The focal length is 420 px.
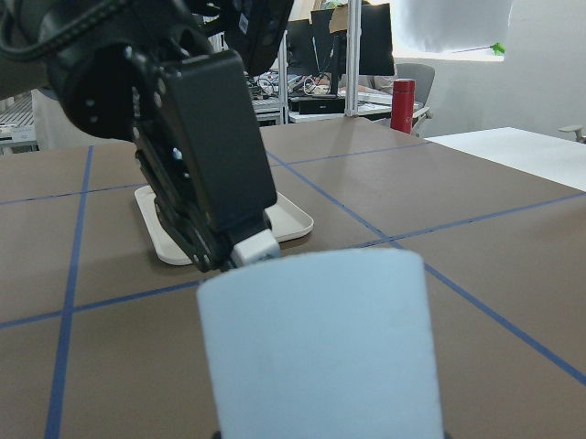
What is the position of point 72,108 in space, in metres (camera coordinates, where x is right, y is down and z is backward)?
(-0.108, -0.054, -0.206)

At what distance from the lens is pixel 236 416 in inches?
4.25

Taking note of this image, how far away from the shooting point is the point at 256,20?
0.235 m

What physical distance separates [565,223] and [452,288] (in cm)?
26.5

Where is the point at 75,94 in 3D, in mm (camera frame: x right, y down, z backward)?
(-104, -59, -201)

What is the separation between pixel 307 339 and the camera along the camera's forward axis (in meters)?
0.101

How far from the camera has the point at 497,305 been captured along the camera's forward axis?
1.424 feet

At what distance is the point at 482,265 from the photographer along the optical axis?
0.507 m

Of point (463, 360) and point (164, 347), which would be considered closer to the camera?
point (463, 360)

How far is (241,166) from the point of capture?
0.188 meters

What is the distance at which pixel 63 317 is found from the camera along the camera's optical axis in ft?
1.429

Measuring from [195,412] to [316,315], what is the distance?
0.878ft

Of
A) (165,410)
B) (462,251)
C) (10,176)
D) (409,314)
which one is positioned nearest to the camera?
(409,314)

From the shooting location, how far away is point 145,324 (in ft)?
1.390

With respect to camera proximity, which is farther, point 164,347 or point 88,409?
point 164,347

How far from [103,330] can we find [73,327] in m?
0.033

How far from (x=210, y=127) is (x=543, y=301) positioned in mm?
412

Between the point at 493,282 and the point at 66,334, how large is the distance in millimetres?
452

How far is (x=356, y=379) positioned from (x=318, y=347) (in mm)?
12

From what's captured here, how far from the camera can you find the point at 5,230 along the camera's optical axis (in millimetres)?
638

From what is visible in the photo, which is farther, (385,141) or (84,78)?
(385,141)

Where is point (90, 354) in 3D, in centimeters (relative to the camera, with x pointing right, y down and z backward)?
(-18.6, 12.4, -38.5)

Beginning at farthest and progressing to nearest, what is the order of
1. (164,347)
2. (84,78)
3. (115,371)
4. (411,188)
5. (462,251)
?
(411,188) > (462,251) > (164,347) > (115,371) > (84,78)
